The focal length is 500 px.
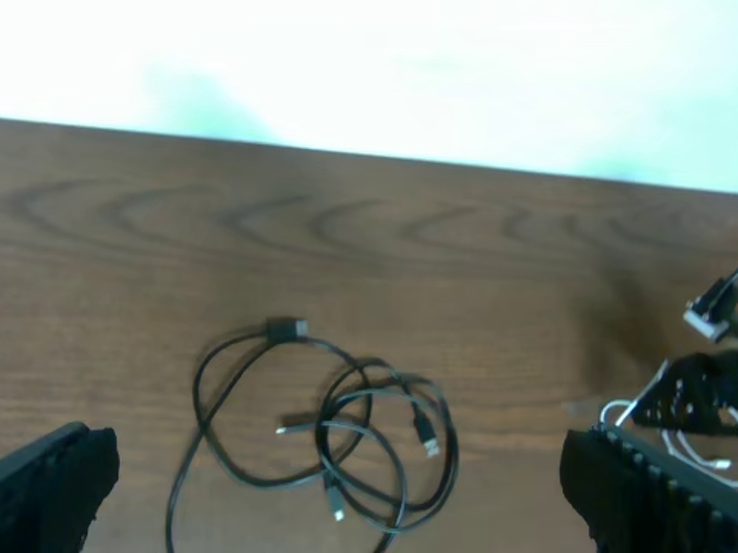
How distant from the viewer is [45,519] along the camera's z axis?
0.234 ft

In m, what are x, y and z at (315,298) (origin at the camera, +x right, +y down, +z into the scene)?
(-0.054, 0.023, 0.502)

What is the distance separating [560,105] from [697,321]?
266mm

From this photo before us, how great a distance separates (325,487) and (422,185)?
1.176 ft

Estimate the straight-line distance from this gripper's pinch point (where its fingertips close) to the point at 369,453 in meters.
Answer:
0.380

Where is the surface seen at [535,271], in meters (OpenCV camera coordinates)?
(0.198, -0.006, 0.606)

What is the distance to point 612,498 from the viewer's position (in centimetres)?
8.0

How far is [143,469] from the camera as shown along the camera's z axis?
390mm

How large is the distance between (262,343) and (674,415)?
0.372 meters

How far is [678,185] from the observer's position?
752 mm

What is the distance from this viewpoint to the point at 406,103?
53.5 cm

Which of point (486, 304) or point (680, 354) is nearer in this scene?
point (486, 304)

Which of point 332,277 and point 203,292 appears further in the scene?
point 332,277

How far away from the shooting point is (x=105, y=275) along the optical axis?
17.56 inches

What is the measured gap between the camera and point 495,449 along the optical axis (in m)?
0.493

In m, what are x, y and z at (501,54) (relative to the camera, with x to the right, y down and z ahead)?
(0.128, -0.216, 0.491)

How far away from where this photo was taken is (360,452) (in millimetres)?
451

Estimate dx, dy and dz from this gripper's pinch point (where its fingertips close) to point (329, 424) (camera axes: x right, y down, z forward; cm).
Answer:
(-3.0, 9.9, 35.2)

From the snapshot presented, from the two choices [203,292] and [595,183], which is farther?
[595,183]

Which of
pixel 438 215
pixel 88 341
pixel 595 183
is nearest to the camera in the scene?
pixel 88 341

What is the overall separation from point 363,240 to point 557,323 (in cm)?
24.3

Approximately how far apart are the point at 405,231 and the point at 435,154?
116 millimetres

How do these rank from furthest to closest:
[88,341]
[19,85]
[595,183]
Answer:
[595,183] → [19,85] → [88,341]

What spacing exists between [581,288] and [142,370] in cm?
49.9

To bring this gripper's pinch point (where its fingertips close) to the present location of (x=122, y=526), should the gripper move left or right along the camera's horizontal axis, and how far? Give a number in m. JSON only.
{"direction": "left", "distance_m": 0.184}

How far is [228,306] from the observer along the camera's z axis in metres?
0.470

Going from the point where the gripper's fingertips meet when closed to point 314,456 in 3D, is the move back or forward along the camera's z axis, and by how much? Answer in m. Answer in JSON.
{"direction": "forward", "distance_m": 0.342}
